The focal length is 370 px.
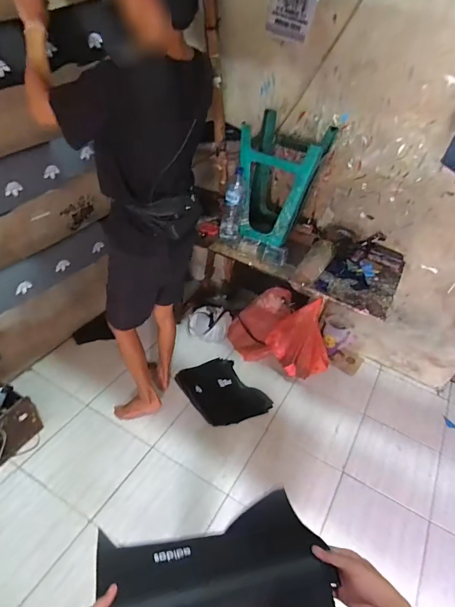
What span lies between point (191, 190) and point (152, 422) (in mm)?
1072

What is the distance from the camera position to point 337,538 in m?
1.45

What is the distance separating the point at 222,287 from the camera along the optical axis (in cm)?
253.3

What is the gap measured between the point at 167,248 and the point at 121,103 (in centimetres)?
42.4

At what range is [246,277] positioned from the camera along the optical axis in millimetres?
2390

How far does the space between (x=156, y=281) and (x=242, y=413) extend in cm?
86.1

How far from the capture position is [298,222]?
2044 millimetres

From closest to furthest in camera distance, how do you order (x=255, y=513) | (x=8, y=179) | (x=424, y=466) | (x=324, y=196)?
(x=255, y=513) < (x=8, y=179) < (x=424, y=466) < (x=324, y=196)

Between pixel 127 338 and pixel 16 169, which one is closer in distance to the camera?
pixel 16 169

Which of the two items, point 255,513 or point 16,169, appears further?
point 16,169

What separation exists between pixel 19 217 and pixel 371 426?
1897 mm

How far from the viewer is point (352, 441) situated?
5.719 ft

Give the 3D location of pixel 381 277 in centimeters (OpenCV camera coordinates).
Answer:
(72.7, -10.2, 185.0)

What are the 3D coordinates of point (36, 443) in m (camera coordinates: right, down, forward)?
(-0.844, 0.622, 1.519)

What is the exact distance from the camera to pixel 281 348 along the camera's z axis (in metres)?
1.95

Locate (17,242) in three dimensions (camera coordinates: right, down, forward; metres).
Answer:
(-0.919, -0.250, 1.631)

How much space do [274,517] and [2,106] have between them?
152.7 cm

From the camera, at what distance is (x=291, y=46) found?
6.052 ft

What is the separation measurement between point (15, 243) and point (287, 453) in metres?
1.52

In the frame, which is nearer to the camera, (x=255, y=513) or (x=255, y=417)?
(x=255, y=513)

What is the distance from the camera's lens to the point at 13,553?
3.958ft

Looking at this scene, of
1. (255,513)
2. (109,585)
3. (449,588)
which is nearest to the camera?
(109,585)

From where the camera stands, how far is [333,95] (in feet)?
6.11
